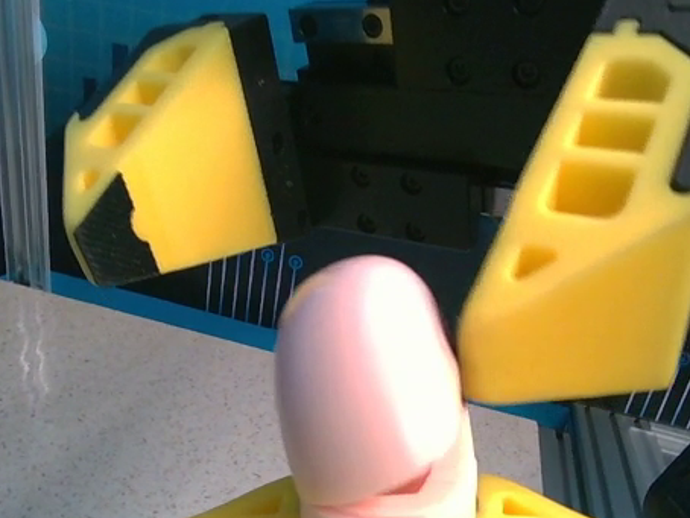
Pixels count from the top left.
Measured from the camera, the farther of point (151,330) and the pink case at (376,391) is point (151,330).
Measured from the camera, the farther of point (50,8) and point (284,354) is point (50,8).
Measured from the camera, the farther of point (362,354) and point (250,69) is point (250,69).
